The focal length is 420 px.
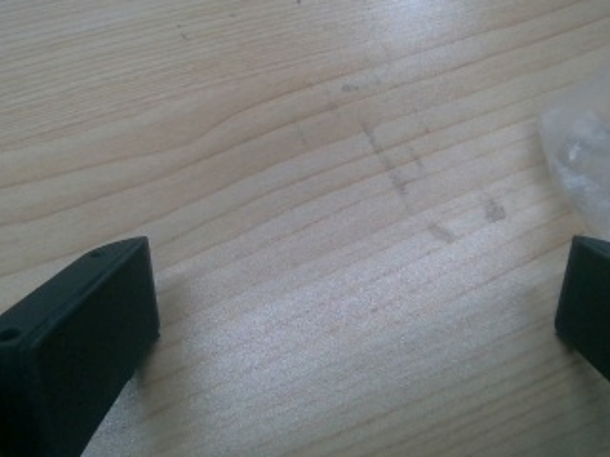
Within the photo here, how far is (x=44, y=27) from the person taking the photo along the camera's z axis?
0.148 m

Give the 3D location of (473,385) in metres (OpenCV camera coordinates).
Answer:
(0.041, 0.038, 0.099)

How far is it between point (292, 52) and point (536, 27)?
8.8cm

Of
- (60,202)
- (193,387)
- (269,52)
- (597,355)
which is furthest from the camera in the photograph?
(269,52)

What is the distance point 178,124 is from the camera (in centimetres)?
13.2

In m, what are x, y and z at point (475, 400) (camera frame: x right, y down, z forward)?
(0.041, 0.041, 0.098)

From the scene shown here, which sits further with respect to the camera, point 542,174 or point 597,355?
point 542,174

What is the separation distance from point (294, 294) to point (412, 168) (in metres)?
0.052

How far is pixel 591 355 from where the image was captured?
80 millimetres

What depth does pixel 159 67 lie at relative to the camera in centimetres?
14.1

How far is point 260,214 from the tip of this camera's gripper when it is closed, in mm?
28

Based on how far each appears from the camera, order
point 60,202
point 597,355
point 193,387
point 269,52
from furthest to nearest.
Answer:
point 269,52 > point 60,202 > point 193,387 > point 597,355

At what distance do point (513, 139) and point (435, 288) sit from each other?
0.186 feet

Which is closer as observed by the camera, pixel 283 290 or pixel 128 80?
pixel 283 290

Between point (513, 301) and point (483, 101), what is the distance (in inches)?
2.61

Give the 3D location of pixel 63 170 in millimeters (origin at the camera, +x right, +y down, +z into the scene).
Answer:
(-73, -18, 126)

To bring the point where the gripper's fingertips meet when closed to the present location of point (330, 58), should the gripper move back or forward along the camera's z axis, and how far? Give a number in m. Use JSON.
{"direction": "forward", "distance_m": 0.028}

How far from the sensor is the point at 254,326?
106mm

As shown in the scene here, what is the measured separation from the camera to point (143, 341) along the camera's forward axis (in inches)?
3.37

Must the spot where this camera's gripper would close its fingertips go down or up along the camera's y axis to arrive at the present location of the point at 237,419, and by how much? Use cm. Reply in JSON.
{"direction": "down", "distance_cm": 3.8}

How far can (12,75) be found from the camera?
5.51 inches

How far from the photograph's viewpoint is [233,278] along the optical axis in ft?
0.366

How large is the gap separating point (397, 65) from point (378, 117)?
2.3cm

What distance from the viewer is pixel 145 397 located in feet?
0.327

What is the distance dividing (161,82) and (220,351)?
0.090 metres

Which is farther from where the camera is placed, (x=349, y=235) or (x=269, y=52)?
(x=269, y=52)

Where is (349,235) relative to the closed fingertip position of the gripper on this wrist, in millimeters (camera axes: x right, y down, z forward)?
(1, -6, 3)
